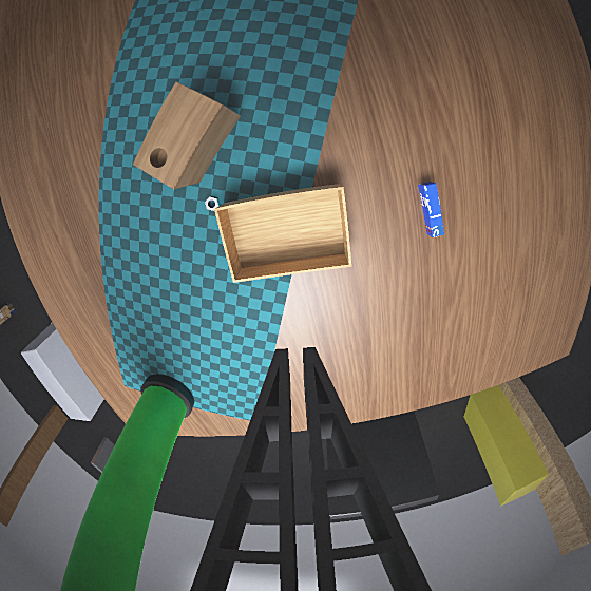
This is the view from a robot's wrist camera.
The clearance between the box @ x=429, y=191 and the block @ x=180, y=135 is 184 mm.
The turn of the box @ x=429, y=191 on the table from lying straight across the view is 71°.
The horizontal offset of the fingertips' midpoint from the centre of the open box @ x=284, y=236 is 17 mm.
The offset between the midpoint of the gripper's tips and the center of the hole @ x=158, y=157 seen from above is 142 mm.
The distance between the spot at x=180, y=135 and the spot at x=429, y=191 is 223 mm.
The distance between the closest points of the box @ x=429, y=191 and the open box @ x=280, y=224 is 80 mm.
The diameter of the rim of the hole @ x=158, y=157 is 17 mm.
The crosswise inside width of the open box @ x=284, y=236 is 69 mm.
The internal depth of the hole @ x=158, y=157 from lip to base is 13 mm.
